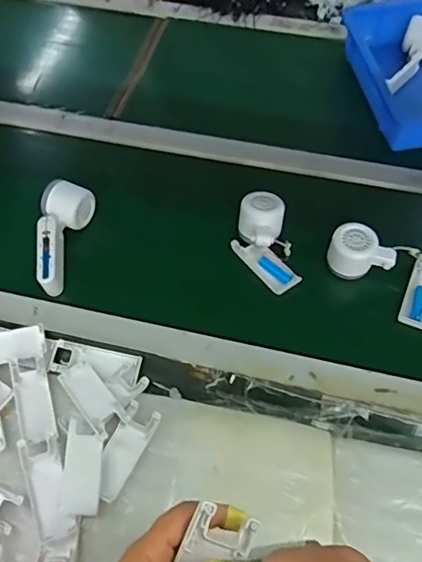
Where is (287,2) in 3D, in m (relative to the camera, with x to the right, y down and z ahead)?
(0.148, -0.536, 1.025)

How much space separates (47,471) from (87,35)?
0.867 meters

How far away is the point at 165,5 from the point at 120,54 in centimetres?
12.6

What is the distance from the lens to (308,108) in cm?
88.1

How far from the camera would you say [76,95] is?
108.4 cm

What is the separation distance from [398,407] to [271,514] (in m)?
0.192

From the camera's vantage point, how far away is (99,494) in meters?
0.531

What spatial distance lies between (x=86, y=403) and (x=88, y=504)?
4.24 inches

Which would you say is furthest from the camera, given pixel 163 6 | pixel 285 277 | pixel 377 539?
pixel 163 6

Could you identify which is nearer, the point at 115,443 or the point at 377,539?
the point at 377,539

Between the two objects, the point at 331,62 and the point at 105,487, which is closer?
the point at 105,487

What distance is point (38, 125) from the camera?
84.1cm

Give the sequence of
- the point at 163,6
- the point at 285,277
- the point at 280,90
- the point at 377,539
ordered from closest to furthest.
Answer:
the point at 377,539 → the point at 285,277 → the point at 280,90 → the point at 163,6

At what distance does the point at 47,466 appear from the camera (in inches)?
21.34

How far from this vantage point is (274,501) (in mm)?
534

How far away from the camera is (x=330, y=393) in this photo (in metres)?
0.602

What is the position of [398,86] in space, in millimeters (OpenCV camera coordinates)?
(310, -320, 872)

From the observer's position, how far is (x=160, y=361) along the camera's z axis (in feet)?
2.032

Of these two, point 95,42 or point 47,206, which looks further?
point 95,42

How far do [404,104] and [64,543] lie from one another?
804 mm

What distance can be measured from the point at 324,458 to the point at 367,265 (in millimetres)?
259

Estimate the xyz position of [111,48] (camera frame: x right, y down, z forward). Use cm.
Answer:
(-19.9, -46.4, 106.1)

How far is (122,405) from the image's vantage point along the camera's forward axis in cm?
58.5
